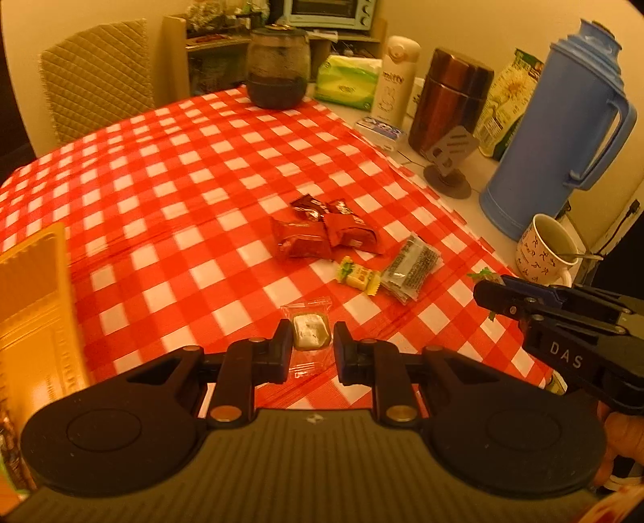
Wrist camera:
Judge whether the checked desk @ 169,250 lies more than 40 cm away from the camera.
no
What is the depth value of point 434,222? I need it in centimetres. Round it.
38 cm
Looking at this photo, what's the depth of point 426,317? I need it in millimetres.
288 mm
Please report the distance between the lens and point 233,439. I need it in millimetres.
51 mm
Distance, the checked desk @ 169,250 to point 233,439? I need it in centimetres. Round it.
29 cm
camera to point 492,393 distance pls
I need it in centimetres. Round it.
6 cm
